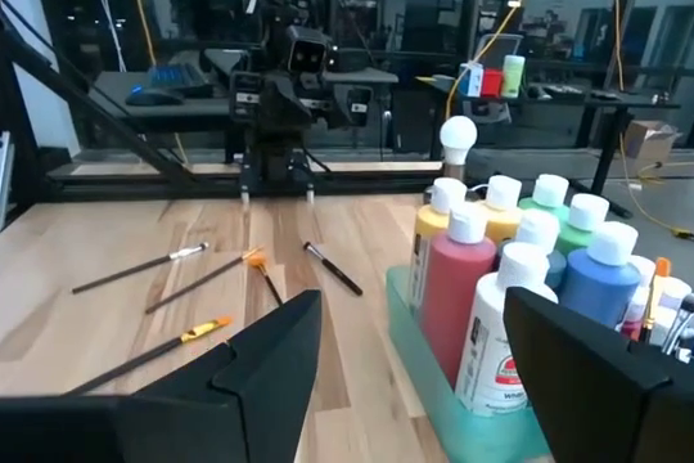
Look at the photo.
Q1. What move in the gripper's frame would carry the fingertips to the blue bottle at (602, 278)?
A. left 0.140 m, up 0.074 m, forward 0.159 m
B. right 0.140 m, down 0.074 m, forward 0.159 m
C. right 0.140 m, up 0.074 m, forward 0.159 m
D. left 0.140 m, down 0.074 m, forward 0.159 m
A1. B.

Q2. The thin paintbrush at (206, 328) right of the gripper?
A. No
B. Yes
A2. A.

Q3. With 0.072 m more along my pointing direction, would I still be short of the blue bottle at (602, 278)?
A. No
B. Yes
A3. B.

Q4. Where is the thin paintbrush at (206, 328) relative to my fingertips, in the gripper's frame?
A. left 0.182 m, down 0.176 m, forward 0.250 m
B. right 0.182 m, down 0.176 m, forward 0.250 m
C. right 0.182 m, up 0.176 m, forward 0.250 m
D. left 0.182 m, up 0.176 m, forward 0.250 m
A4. A.

